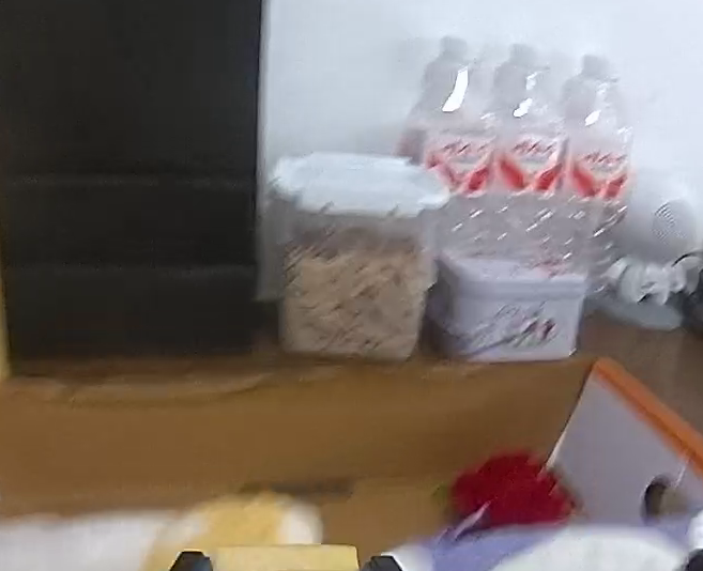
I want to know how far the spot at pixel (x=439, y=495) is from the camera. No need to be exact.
41 centimeters
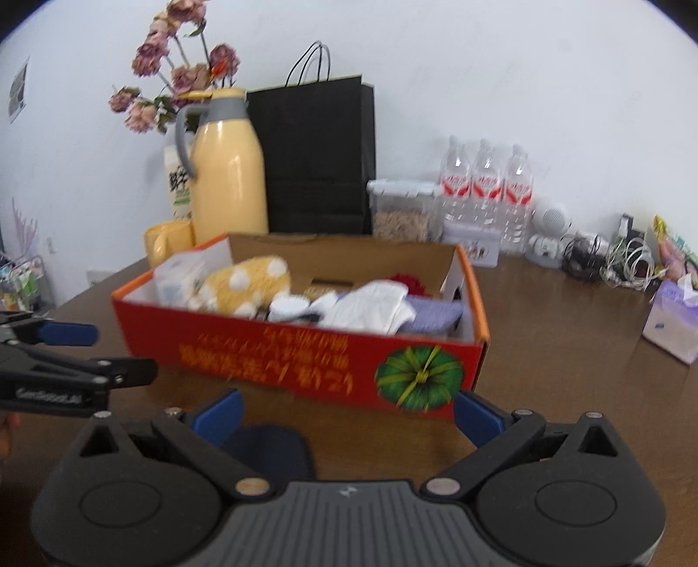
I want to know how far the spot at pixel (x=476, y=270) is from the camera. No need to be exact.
51 centimeters
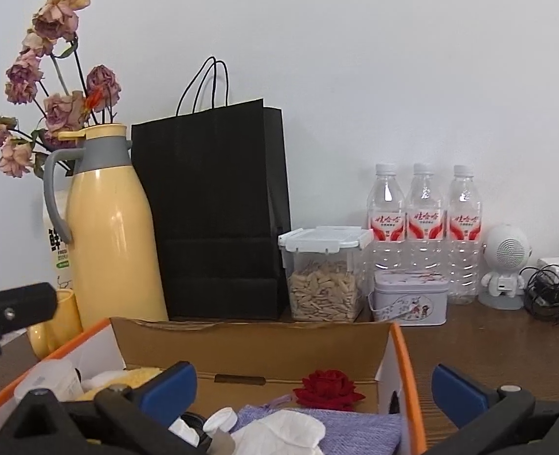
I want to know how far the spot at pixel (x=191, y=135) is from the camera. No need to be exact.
55 centimeters
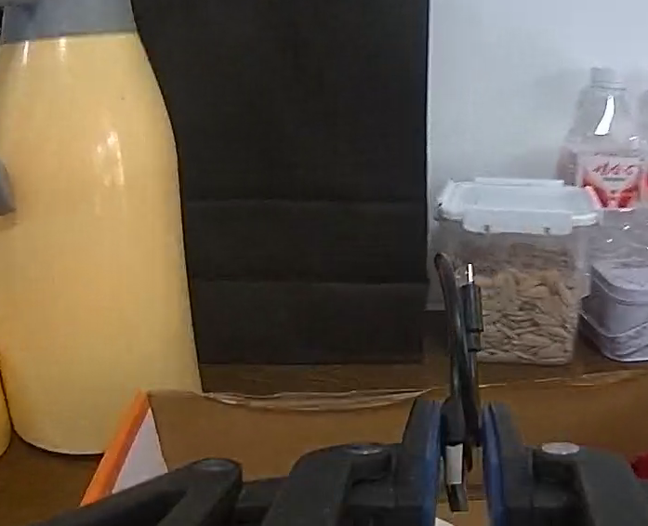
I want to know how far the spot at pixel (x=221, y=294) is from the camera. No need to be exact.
54 centimeters
